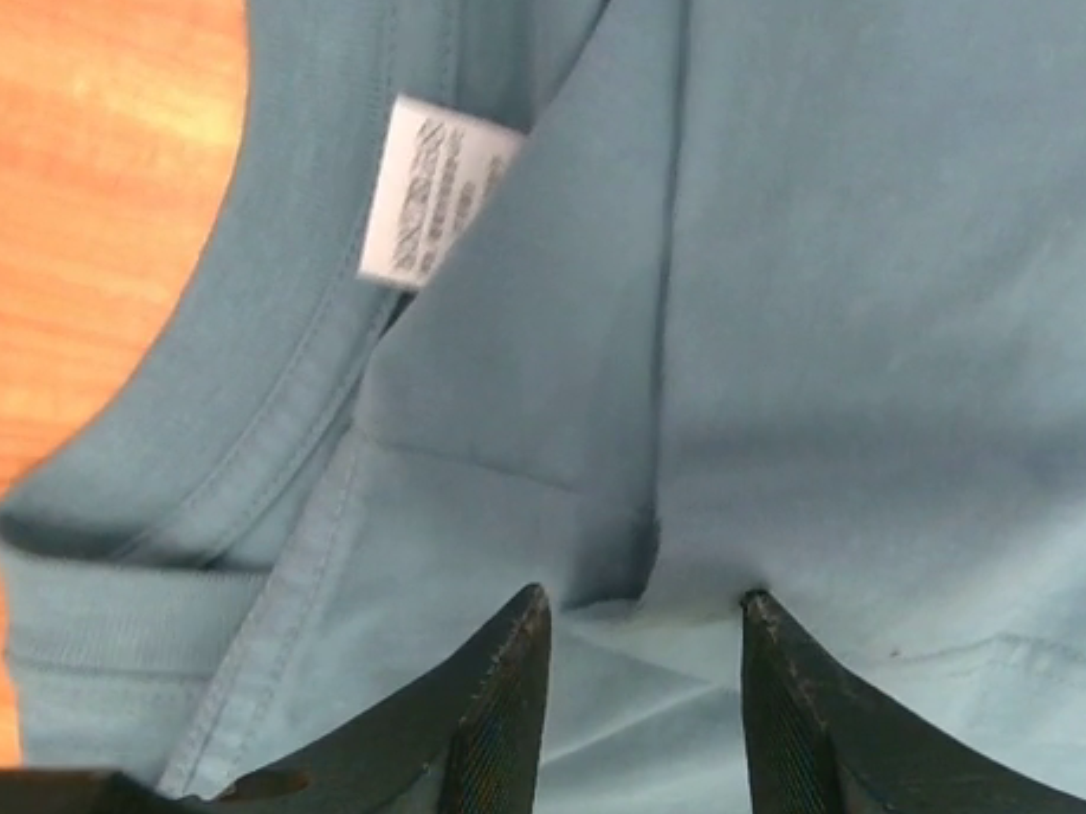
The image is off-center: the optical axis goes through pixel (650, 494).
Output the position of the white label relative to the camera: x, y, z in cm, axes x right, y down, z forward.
(-2.9, -4.8, 13.1)

